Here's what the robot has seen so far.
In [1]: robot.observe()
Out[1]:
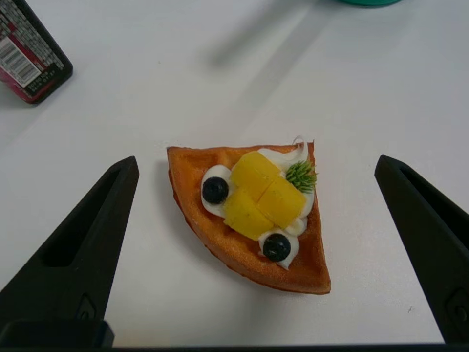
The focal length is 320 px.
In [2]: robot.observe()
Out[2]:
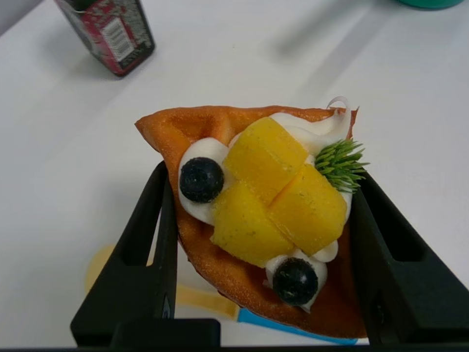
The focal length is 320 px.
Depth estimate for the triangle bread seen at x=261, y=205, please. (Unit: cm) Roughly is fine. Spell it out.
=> Nine centimetres.
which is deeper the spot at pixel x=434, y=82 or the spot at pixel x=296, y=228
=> The spot at pixel x=434, y=82.
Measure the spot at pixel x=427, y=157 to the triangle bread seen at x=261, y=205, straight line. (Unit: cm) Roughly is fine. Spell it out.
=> Nineteen centimetres.
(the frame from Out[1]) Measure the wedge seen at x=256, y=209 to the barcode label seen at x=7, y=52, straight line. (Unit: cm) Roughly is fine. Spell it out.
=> Seventeen centimetres.
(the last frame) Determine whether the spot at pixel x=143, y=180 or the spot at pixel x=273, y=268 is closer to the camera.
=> The spot at pixel x=273, y=268.
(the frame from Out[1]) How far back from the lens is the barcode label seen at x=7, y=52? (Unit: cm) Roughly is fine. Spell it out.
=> Eighteen centimetres.
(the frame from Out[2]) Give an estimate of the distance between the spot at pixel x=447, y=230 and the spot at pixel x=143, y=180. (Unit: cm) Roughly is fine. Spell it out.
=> Twenty-two centimetres.
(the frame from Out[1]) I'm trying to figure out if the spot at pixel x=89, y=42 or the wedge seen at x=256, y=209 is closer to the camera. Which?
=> The wedge seen at x=256, y=209.
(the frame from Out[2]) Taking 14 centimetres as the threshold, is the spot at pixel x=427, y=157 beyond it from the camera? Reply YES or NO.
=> YES.
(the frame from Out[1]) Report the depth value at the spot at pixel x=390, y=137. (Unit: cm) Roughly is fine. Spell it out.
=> Twenty-one centimetres.
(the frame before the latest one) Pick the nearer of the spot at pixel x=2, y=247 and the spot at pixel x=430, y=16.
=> The spot at pixel x=2, y=247.
